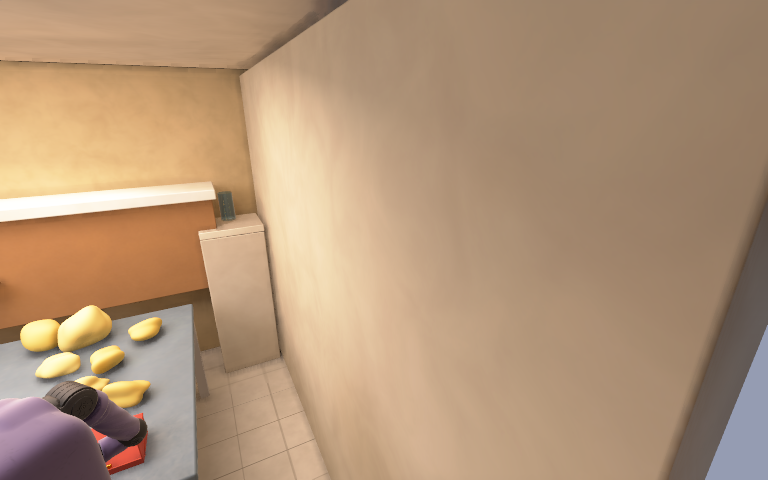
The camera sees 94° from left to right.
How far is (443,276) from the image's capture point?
793mm

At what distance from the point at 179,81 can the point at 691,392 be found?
348.6 centimetres

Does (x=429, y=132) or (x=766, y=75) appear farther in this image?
(x=429, y=132)

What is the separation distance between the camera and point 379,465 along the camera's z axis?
1407 mm

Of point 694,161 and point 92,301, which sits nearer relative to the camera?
point 694,161

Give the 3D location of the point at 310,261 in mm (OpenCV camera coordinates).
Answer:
(-380, 111, 1873)

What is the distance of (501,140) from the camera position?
0.580m

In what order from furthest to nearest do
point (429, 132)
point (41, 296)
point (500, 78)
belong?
point (41, 296)
point (429, 132)
point (500, 78)

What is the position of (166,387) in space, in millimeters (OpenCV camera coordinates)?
(-1186, 804, 1975)

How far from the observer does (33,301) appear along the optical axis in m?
2.558

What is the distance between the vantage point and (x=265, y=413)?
9.446ft

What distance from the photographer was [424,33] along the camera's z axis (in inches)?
28.05

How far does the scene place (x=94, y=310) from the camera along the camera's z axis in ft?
7.573

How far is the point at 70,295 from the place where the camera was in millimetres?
2647

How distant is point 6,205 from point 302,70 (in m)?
2.364

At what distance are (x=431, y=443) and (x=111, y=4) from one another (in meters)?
1.695

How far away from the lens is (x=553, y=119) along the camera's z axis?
0.491 m

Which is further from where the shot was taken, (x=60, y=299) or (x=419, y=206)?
(x=60, y=299)

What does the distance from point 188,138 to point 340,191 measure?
2.385 meters

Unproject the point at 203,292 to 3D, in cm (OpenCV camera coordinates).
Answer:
(-172.7, 50.2, 346.5)

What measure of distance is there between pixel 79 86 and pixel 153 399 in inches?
91.09

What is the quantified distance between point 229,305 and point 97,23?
222.4 cm

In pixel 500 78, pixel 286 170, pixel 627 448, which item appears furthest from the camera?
pixel 286 170
